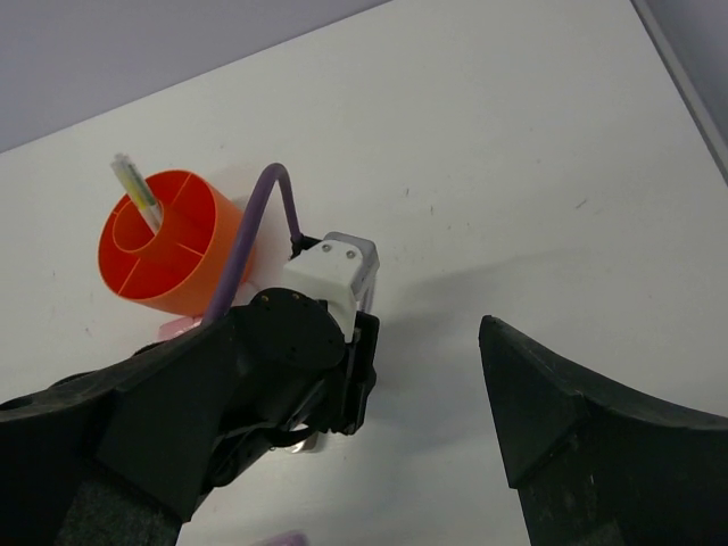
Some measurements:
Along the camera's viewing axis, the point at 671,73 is 45.5 cm out.
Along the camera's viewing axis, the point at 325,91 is 57.8 cm out.
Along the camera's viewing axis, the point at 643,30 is 47.7 cm out.
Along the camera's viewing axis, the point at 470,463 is 39.1 cm out.
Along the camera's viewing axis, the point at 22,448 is 6.0 cm out.
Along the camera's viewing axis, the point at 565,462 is 8.2 cm out.
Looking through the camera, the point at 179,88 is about 66.3 cm away.
